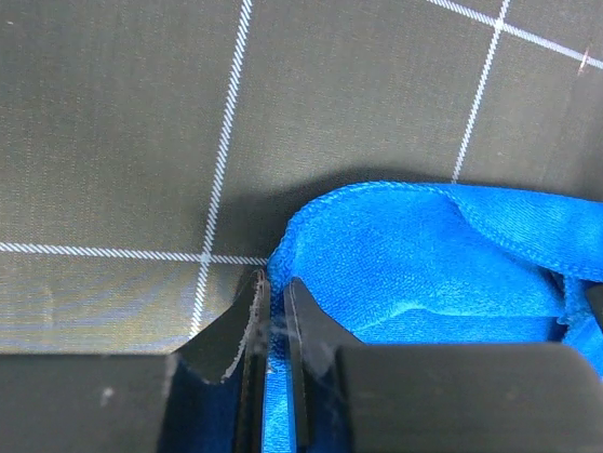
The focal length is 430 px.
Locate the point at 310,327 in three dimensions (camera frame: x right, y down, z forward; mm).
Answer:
(2, 22, 94)

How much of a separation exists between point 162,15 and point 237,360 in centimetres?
10.8

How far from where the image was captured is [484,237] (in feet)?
0.629

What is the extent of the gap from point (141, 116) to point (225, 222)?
46mm

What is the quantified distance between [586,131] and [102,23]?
21.9 cm

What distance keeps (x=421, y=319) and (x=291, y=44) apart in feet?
0.417

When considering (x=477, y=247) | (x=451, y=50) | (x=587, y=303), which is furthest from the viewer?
(x=587, y=303)

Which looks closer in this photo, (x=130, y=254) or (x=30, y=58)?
(x=30, y=58)

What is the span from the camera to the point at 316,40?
0.148 m

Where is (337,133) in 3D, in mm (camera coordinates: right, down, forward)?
(13, -35, 161)

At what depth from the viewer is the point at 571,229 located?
20.6 cm

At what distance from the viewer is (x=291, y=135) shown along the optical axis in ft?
0.505

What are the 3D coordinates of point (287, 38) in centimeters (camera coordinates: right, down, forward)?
(-0.5, -6.4, 14.4)

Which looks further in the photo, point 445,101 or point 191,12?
point 445,101

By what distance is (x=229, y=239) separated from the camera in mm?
156

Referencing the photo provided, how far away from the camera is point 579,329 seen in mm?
226

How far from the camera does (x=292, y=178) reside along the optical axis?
0.159 metres

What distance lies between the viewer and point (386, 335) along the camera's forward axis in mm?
184

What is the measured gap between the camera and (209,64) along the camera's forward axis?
136 mm

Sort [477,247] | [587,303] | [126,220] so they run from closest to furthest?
1. [126,220]
2. [477,247]
3. [587,303]

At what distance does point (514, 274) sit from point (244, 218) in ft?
0.430

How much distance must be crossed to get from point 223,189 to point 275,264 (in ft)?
0.105

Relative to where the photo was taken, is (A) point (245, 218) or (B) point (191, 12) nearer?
(B) point (191, 12)
